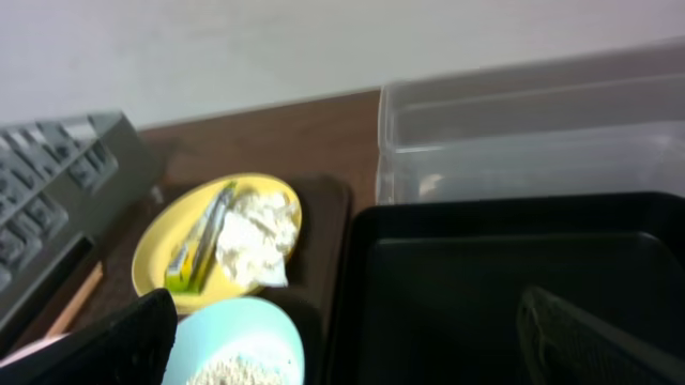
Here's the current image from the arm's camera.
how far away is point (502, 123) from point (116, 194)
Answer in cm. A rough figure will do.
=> around 48 cm
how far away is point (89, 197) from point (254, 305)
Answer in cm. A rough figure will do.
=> around 29 cm
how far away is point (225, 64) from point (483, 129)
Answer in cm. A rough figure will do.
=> around 42 cm
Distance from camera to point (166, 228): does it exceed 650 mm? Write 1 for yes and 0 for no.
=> 0
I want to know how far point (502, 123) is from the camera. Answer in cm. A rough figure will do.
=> around 38 cm
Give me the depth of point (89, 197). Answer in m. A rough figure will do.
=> around 0.41 m
